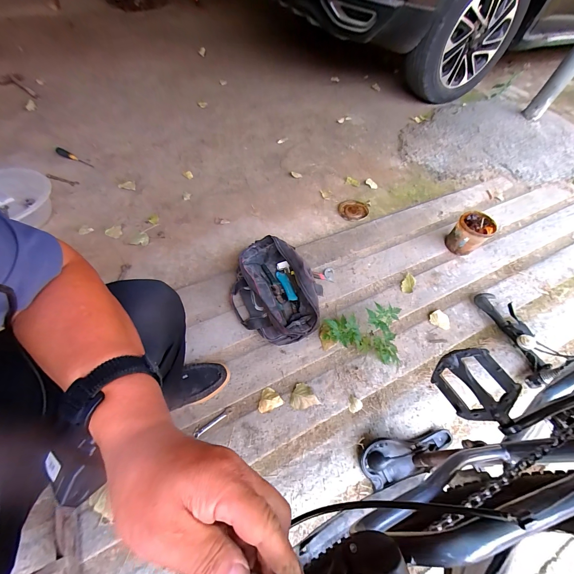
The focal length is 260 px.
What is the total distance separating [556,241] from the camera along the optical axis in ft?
3.531

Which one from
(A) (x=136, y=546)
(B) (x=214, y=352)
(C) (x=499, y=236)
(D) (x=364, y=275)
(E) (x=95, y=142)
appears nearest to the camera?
(A) (x=136, y=546)

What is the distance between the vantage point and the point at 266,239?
882mm

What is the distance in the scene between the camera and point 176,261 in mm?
979

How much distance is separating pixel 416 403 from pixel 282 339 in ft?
1.377

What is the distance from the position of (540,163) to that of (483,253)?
0.670 m

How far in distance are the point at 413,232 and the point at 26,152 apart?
6.172 feet

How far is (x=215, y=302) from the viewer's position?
34.44 inches

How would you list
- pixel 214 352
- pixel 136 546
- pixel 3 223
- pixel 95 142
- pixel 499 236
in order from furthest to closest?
pixel 95 142 > pixel 499 236 > pixel 214 352 > pixel 3 223 > pixel 136 546

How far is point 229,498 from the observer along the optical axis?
17.4 cm

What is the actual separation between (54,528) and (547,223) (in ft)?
6.192

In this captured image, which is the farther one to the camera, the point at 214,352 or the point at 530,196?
the point at 530,196

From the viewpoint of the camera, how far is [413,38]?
47.75 inches

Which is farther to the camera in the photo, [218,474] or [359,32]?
[359,32]

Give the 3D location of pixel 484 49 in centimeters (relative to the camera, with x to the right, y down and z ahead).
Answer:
(100.5, -120.8, 133.4)

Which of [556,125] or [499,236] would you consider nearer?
[499,236]

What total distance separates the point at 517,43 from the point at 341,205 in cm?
138.1

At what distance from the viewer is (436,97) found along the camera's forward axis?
58.56 inches

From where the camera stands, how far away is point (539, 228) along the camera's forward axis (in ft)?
3.622

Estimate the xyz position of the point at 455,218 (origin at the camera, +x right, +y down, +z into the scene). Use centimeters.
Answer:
(72.7, -29.7, 113.6)

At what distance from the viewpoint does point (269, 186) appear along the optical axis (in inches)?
48.88

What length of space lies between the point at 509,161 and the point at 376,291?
3.367 feet

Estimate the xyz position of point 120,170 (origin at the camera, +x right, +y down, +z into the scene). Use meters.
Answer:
(-0.791, -0.552, 1.249)
